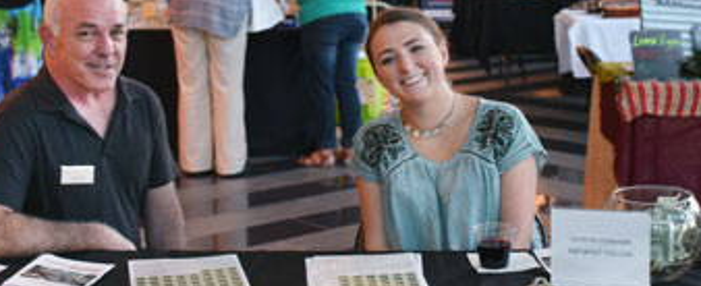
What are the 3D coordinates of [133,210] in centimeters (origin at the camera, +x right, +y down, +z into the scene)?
(-48, 15, 303)

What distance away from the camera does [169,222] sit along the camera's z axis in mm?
3114

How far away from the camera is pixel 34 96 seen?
2.89 meters

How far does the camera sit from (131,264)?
2476 mm

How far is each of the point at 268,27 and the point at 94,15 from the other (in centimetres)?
399

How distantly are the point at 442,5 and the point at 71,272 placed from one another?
12368mm

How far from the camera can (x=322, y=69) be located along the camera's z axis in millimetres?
6836

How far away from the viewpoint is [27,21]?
7131 mm

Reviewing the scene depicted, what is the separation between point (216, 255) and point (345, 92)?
178 inches

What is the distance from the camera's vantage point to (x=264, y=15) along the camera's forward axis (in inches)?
268

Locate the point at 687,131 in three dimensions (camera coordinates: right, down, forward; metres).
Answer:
(1.17, -0.04, 4.86)

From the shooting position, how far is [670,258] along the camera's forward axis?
230 centimetres

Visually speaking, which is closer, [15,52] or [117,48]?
[117,48]

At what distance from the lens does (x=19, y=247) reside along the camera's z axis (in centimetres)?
260

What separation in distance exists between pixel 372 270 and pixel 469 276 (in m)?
0.17

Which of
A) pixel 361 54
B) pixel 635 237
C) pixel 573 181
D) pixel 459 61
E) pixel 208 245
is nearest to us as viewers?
pixel 635 237

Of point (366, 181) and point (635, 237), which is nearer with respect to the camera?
point (635, 237)

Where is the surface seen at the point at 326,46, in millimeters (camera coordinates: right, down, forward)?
(-118, -476, 6789)

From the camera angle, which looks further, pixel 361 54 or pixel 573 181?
pixel 361 54

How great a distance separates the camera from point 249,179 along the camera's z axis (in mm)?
6710

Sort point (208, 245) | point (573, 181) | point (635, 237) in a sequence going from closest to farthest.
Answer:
point (635, 237)
point (208, 245)
point (573, 181)

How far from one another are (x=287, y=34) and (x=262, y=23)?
0.26 m

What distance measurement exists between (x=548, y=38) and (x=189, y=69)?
4.23 meters
